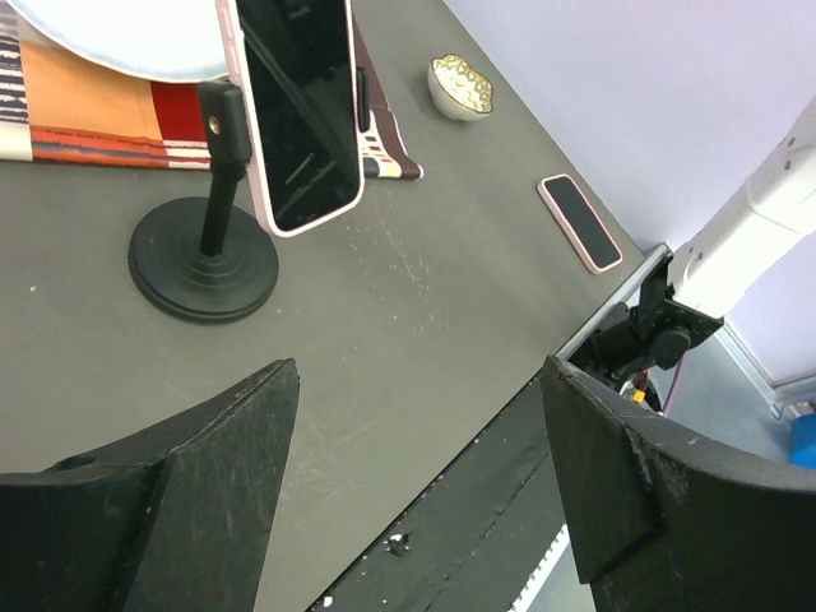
range to the phone seen at [287, 47] from gripper tips: 170 mm
side offset from the fingertips to the black round-based holder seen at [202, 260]: Left by 168 mm
depth at the black round-based holder: 385 mm
